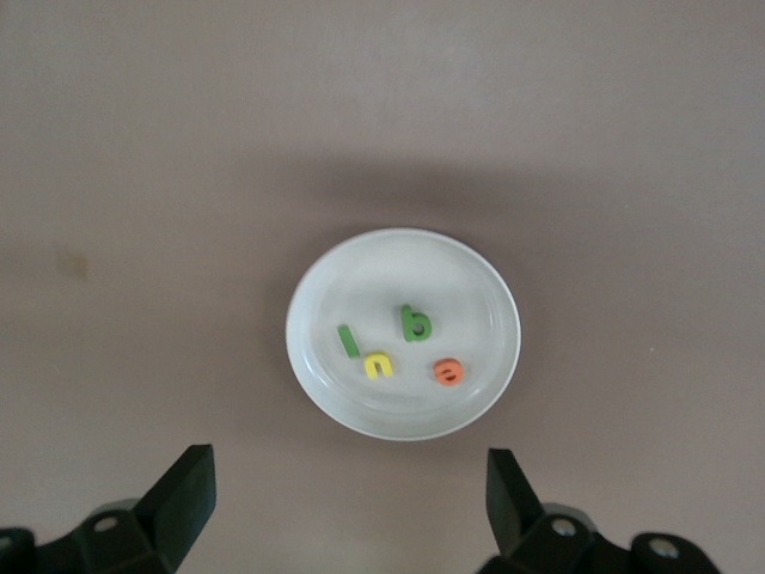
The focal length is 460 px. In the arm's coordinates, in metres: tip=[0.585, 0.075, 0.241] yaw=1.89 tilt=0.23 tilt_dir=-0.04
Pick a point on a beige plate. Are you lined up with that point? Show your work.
Beige plate: at (395, 275)
Where the gripper would land: (393, 266)
Gap right in the picture ≈ 0.001 m
Gap up in the picture ≈ -0.009 m
Picture right, in the arm's axes = (cos(yaw), sin(yaw)) = (cos(1.89), sin(1.89)) = (-0.314, 0.949)
Picture up, in the arm's axes = (-sin(yaw), cos(yaw)) = (-0.949, -0.314)
Move = gap right × picture right + gap up × picture up = 0.001 × (-0.314, 0.949) + (-0.009) × (-0.949, -0.314) = (0.008, 0.004) m
Target = tip + move = (0.585, 0.075) + (0.008, 0.004) = (0.593, 0.079) m
Length of the move = √(0.008² + 0.004²) = 0.009 m
Lined up (within 0.02 m)? 0.009 < 0.02, so yes
